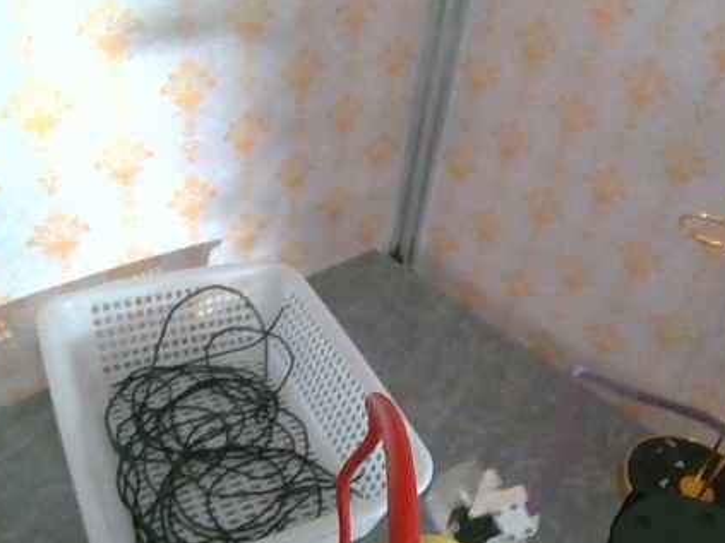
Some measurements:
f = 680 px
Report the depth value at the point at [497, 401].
30.5 inches from the camera.

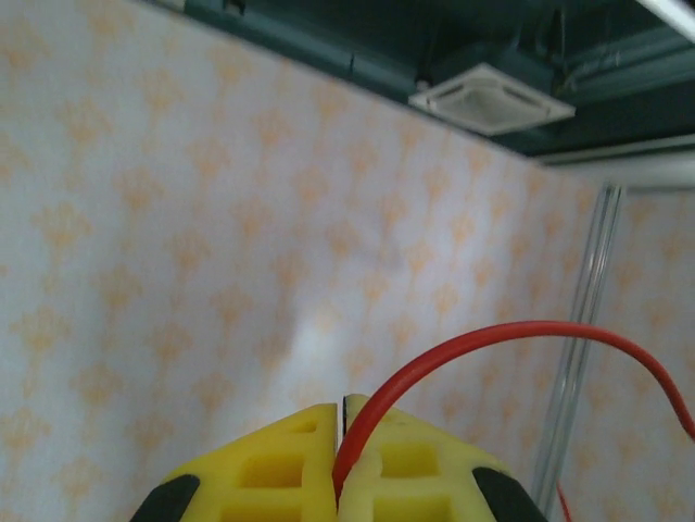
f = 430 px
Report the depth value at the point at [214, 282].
22.6 inches from the camera.

